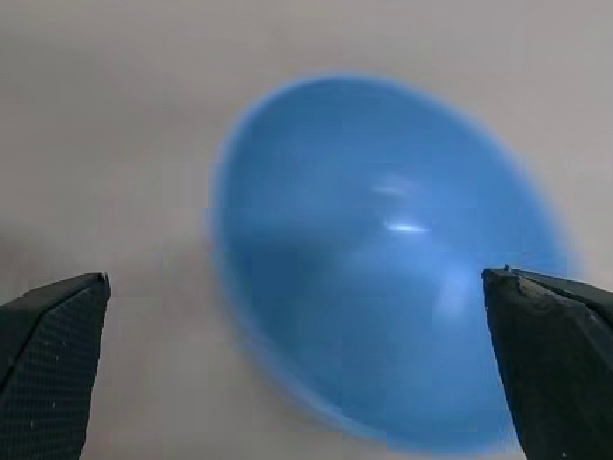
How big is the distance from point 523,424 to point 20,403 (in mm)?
75

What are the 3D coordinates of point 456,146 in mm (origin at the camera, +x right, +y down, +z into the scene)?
(58, -33, 224)

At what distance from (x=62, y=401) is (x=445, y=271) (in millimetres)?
184

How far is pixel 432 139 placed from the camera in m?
0.225

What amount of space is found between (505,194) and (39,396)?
7.64 inches

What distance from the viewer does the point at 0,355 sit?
6.5 centimetres

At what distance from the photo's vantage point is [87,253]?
0.599 feet

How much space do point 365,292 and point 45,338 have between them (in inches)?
6.54

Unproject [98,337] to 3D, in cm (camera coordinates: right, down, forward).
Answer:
(-3.6, 1.9, 9.4)

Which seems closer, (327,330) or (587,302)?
(587,302)

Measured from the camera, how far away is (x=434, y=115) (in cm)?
21.9

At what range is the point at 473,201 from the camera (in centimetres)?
23.0

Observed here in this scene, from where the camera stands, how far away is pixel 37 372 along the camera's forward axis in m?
0.068

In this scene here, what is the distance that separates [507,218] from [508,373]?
0.138 meters

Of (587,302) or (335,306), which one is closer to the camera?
(587,302)

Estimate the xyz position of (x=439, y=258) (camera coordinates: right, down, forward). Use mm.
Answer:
(54, 12, 236)

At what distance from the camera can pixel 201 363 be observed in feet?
0.586

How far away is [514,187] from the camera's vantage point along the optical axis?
0.724 ft

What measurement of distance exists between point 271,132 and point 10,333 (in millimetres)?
137

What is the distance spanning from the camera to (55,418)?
2.85 inches
